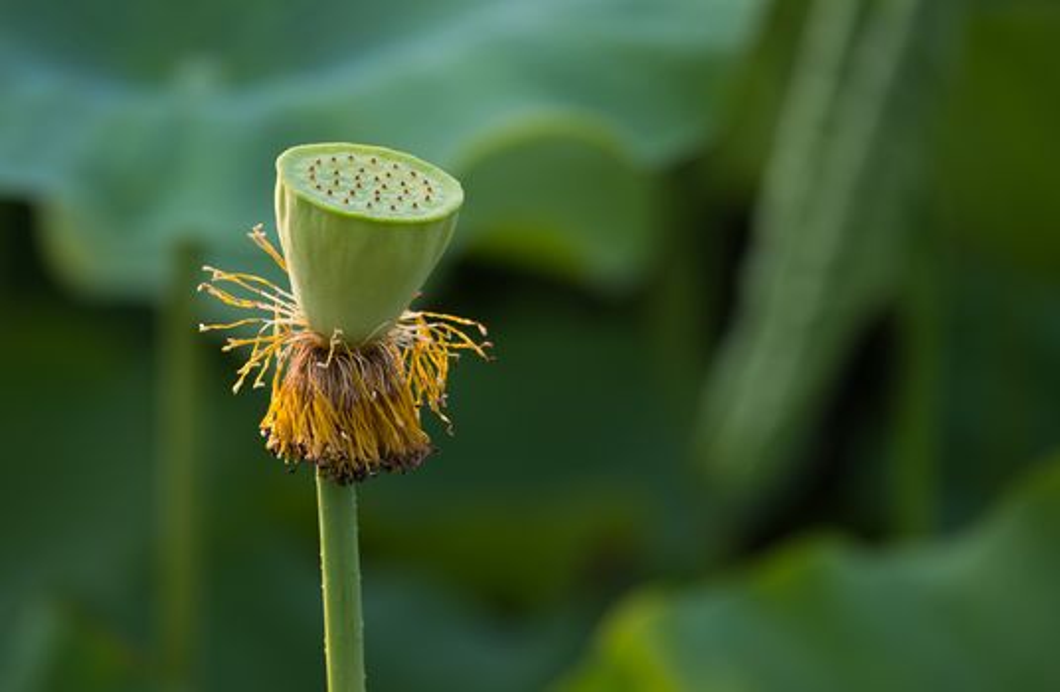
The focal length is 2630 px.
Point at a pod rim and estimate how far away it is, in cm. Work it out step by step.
Location: (382, 153)
Edges: (277, 163), (461, 200)
Span in pixels = √((461 − 277)² + (200 − 163)²) = 188 px
Actual span ≈ 6.1 cm
Distance from the camera = focal length × actual span ÷ span in pixels = 2630 × 6.1 ÷ 188 = 85.3 cm
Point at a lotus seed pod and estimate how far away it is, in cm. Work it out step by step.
Location: (360, 232)
Edges: (347, 341), (372, 147)
Span in pixels = √((372 − 347)² + (341 − 147)²) = 196 px
Actual span ≈ 6.4 cm
Distance from the camera = focal length × actual span ÷ span in pixels = 2630 × 6.4 ÷ 196 = 85.9 cm
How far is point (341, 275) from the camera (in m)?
0.855
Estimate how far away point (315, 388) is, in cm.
87.9
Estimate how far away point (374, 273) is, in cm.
85.4
